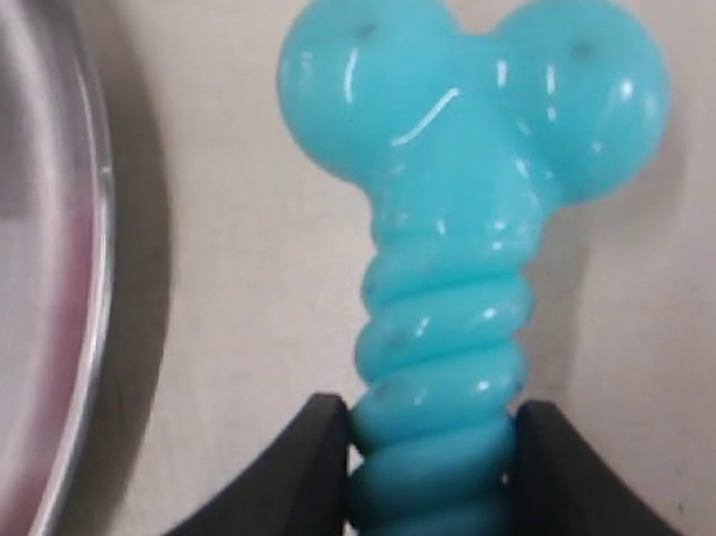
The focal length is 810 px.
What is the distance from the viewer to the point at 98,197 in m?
0.163

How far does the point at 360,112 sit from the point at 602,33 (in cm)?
3.7

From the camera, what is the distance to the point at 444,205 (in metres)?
0.115

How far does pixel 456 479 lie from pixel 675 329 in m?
0.060

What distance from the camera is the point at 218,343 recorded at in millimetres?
164

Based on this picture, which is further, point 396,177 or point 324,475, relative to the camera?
point 396,177

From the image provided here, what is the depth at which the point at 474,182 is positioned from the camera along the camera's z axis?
115 millimetres

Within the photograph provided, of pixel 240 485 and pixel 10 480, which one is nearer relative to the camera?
pixel 240 485

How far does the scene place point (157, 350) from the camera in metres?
0.167

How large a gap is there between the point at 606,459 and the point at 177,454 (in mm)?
82

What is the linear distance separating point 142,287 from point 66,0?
59 mm

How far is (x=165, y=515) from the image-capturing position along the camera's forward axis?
0.162 metres

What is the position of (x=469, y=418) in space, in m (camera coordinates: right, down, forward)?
(0.015, 0.020, 0.109)

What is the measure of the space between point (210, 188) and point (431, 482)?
0.286 feet

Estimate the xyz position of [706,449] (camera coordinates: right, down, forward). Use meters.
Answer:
(0.061, 0.032, 0.139)

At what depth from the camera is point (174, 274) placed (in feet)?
0.554

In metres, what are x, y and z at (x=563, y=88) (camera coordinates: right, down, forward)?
(0.029, -0.026, 0.114)

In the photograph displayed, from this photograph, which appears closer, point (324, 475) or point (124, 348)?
point (324, 475)

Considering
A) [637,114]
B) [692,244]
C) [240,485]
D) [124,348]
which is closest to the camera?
[240,485]

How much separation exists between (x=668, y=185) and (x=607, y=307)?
25 mm

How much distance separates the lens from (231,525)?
8.0 centimetres

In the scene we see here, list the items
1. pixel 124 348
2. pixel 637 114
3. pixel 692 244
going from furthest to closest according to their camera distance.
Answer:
1. pixel 124 348
2. pixel 692 244
3. pixel 637 114

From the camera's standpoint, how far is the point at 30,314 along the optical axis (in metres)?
0.170
